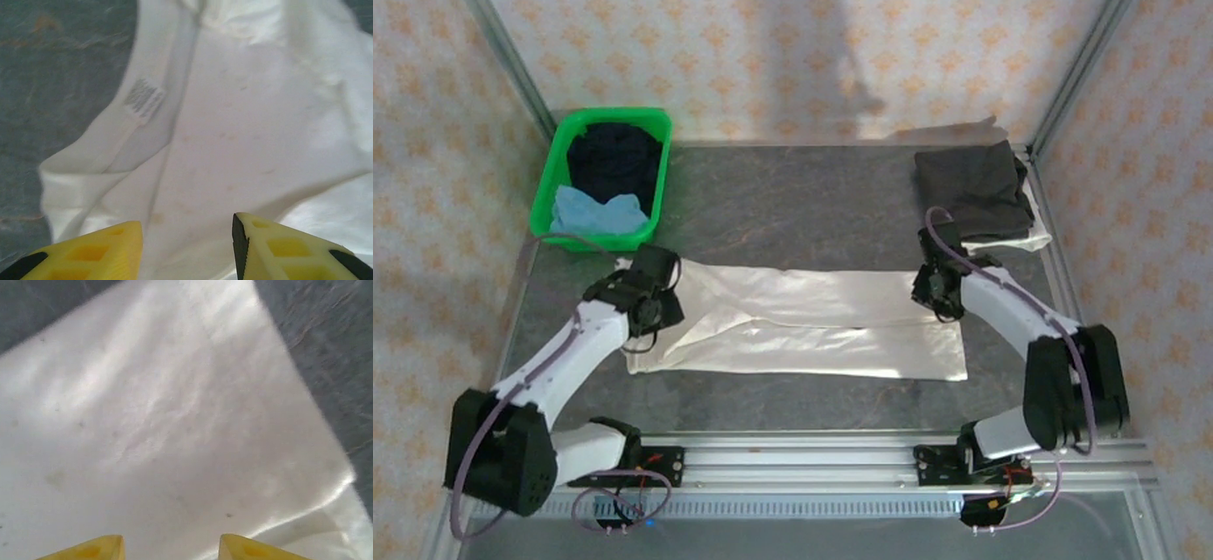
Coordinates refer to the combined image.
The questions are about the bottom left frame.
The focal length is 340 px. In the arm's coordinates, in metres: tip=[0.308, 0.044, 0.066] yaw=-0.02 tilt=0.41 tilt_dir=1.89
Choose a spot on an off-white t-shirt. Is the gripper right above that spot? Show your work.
Off-white t-shirt: at (152, 416)
Spot straight below the gripper: (190, 497)
Error right in the picture ≈ -0.016 m
Error up in the picture ≈ 0.034 m
Picture right, in the arm's axes = (cos(yaw), sin(yaw)) = (cos(-0.02), sin(-0.02)) = (1.000, -0.020)
Picture up, in the arm's axes = (-sin(yaw), cos(yaw)) = (0.020, 1.000)
Move = error right · picture right + error up · picture up = -0.016 · (1.000, -0.020) + 0.034 · (0.020, 1.000) = (-0.015, 0.034) m
Goal = tip + move = (0.308, 0.044) + (-0.015, 0.034) = (0.293, 0.078) m
Length of the move = √((-0.015)² + 0.034²) = 0.037 m
Lined up (within 0.02 m)? 0.037 ≥ 0.02, so no
